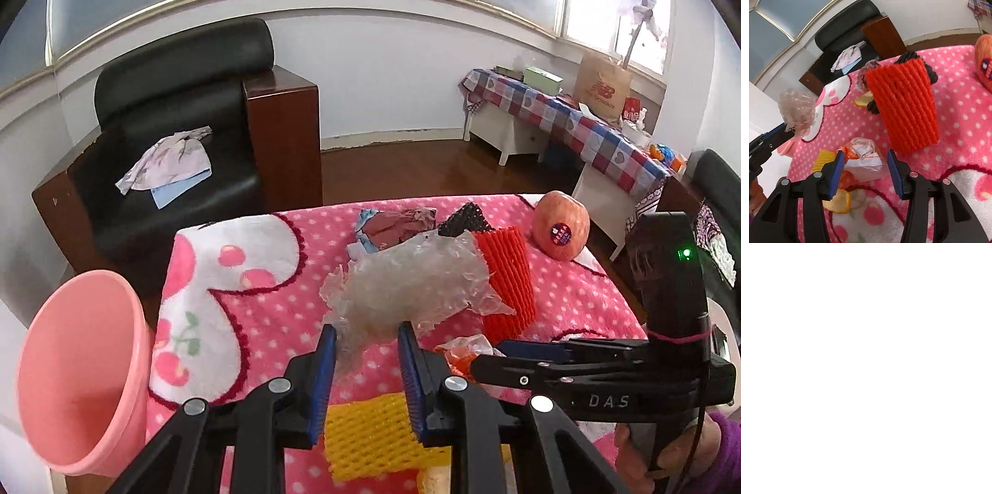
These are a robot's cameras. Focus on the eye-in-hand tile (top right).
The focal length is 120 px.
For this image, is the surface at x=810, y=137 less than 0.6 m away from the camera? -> Yes.
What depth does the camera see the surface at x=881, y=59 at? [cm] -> 66.3 cm.
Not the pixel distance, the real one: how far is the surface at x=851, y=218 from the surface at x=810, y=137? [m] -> 0.225 m.
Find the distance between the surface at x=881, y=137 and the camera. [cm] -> 15.9 cm.
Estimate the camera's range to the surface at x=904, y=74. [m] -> 0.096 m.
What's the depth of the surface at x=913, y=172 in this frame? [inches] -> 3.1 in.
